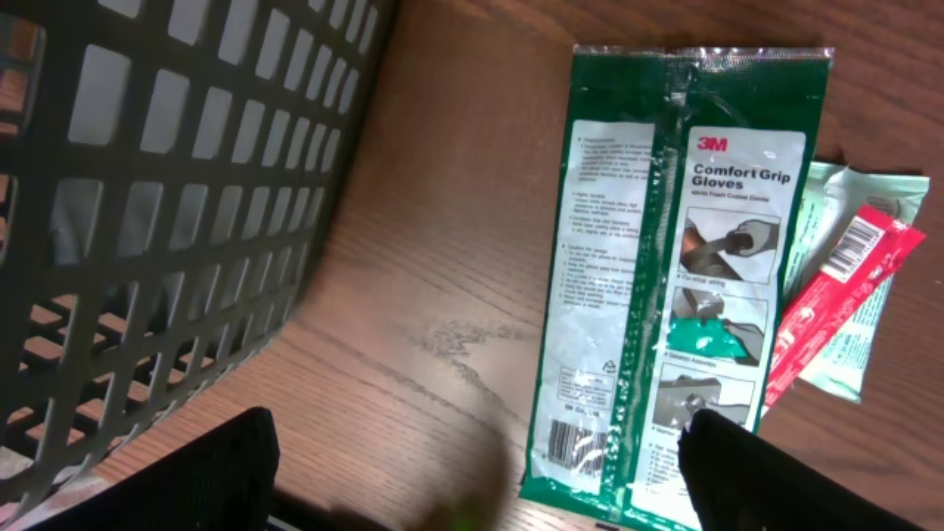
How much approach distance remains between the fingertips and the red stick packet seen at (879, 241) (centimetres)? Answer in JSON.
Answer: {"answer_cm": 15.4}
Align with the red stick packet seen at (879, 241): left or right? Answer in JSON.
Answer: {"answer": "right"}
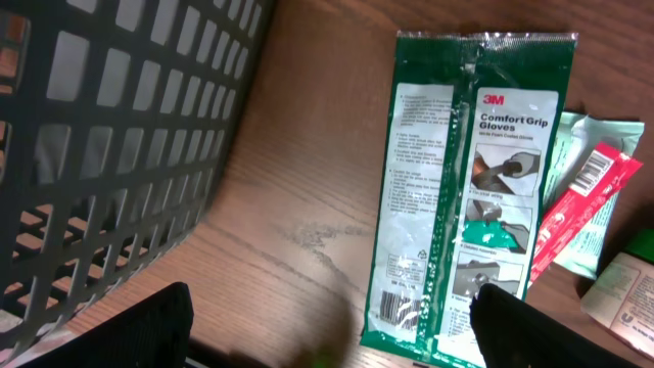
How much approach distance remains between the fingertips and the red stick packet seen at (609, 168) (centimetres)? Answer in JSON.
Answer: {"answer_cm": 15.7}
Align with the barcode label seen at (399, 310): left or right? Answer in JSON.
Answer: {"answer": "right"}
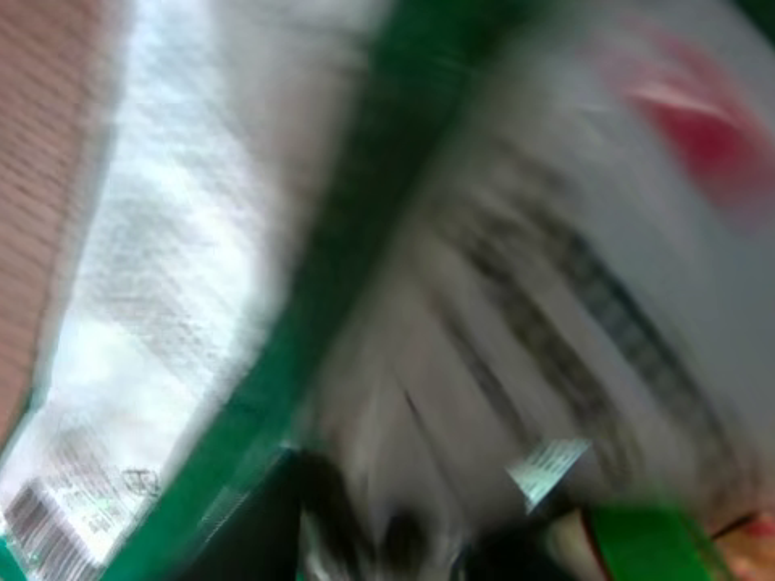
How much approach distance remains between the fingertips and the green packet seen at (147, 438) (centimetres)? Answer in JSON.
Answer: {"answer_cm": 5.9}
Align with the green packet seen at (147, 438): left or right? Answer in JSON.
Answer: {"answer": "left"}
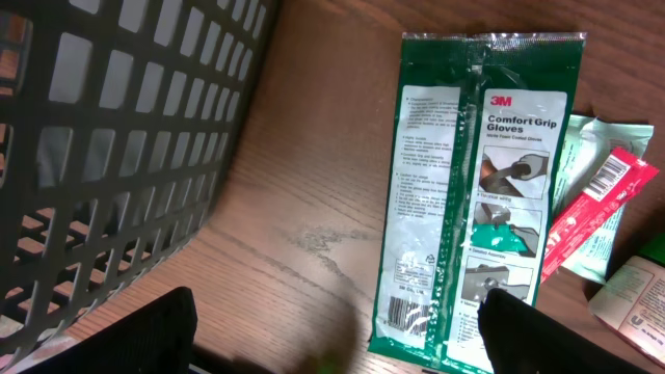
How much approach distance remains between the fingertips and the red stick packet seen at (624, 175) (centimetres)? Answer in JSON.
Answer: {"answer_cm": 15.5}
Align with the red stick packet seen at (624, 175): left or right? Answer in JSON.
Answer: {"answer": "right"}
